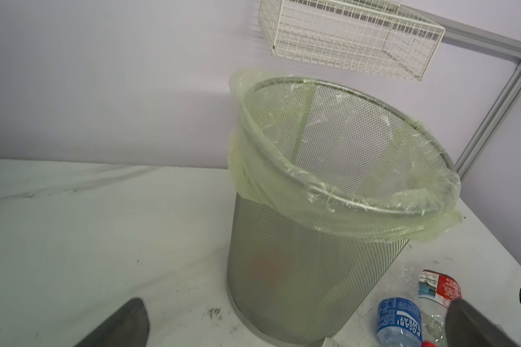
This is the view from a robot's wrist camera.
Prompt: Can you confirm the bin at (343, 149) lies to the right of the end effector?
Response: yes

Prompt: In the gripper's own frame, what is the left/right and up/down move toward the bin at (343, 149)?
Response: right by 7.3 centimetres and down by 14.0 centimetres

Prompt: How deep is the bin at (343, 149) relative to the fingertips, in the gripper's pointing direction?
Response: 38.4 centimetres

